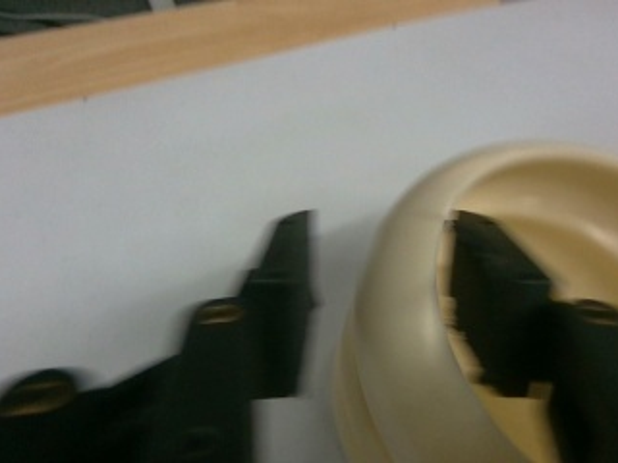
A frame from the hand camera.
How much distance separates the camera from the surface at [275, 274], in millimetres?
approx. 80 millimetres
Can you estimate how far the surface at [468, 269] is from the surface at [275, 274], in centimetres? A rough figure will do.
approx. 4 centimetres
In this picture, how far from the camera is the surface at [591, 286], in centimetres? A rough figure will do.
approx. 12 centimetres
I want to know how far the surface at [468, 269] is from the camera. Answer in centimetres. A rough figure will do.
approx. 8 centimetres
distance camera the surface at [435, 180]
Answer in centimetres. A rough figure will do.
approx. 10 centimetres
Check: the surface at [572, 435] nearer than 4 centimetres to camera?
no
